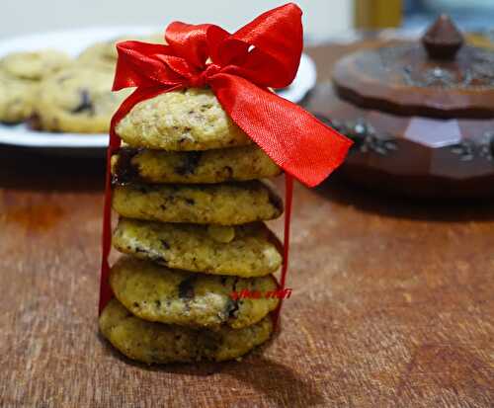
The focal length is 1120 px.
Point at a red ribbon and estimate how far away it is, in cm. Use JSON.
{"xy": [236, 95], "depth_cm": 38.3}
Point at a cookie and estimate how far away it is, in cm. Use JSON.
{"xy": [178, 339], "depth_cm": 41.2}
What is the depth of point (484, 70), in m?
0.535
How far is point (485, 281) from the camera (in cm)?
46.9
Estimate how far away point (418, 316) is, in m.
0.444
